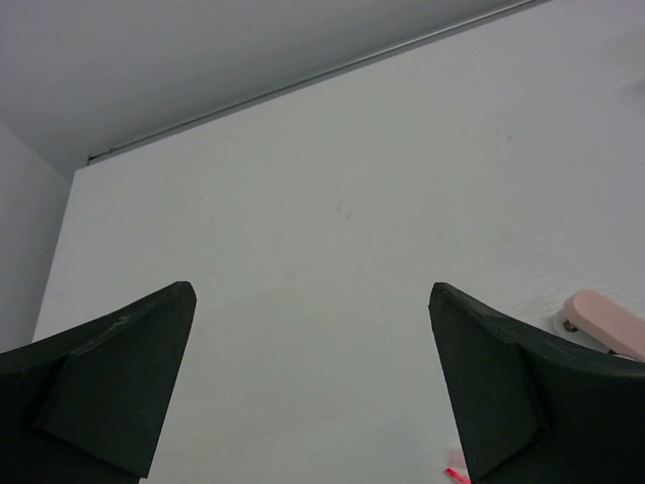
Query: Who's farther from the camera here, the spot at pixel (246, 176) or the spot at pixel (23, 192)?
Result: the spot at pixel (23, 192)
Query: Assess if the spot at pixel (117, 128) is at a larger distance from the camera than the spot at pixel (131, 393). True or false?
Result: true
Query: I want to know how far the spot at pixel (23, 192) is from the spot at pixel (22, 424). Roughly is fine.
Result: about 64 cm
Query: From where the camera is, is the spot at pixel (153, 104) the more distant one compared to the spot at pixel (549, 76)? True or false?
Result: true
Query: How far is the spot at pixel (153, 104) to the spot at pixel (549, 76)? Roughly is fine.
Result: about 52 cm
